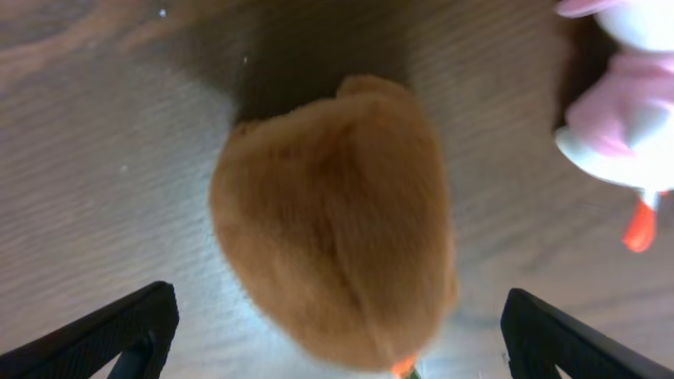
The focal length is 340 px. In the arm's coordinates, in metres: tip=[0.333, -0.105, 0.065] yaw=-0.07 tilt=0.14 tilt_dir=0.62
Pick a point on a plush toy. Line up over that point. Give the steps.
Plush toy: at (616, 137)
Going straight down, the gripper lands at: (331, 299)
Gap right in the picture ≈ 0.123 m
Gap up in the picture ≈ 0.039 m
Picture right, in the arm's axes = (cos(yaw), sin(yaw)) = (cos(-0.07), sin(-0.07)) = (0.998, -0.070)
Picture up, in the arm's axes = (-sin(yaw), cos(yaw)) = (0.070, 0.998)
Move = gap right · picture right + gap up · picture up = 0.123 · (0.998, -0.070) + 0.039 · (0.070, 0.998) = (0.125, 0.030) m
New position = tip + move = (0.333, -0.105) + (0.125, 0.030) = (0.458, -0.075) m
Distance to move = √(0.125² + 0.030²) = 0.129 m
Already lined up (within 0.02 m)? 0.129 ≥ 0.02, so no
